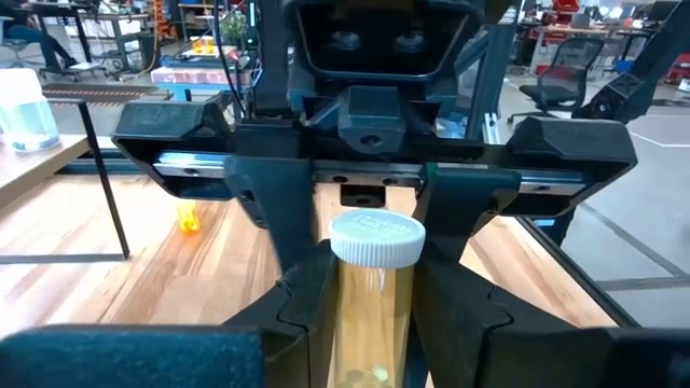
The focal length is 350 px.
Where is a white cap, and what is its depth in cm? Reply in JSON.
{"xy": [377, 236], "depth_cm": 9.2}
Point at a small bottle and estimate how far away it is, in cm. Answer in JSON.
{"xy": [27, 120], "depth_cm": 28.9}
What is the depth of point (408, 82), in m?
0.129
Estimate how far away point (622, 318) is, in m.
0.348
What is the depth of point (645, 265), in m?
1.820
